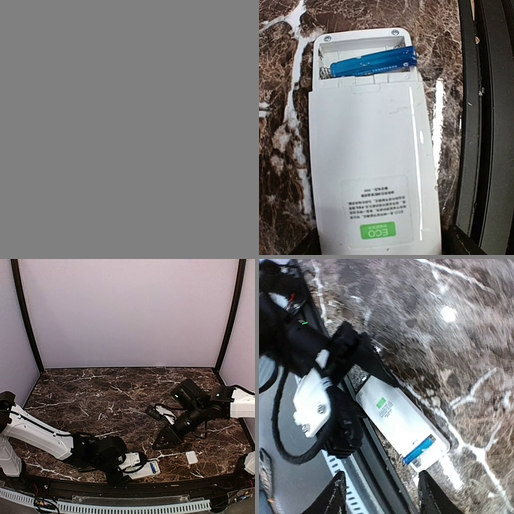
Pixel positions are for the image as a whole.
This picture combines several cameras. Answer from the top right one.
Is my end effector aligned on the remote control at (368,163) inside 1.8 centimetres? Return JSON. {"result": false}
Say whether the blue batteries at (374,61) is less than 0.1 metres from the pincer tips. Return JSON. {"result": true}
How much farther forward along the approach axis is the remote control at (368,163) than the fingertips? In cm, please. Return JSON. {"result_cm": 1.0}
